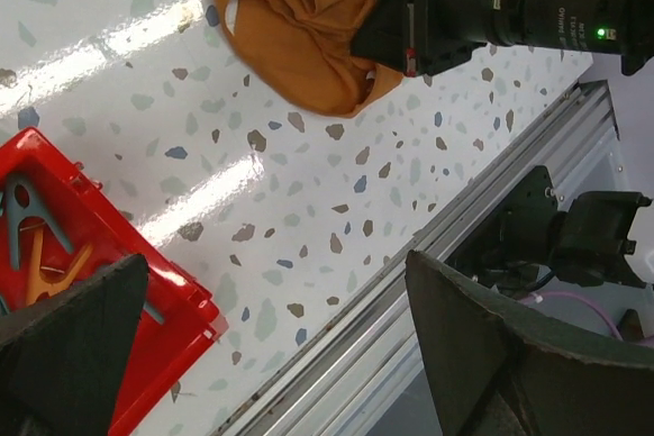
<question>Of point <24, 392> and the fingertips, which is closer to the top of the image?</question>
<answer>the fingertips</answer>
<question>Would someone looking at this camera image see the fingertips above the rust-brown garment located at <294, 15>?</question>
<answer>no</answer>
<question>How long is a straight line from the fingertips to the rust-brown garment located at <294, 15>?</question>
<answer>25.1 cm</answer>
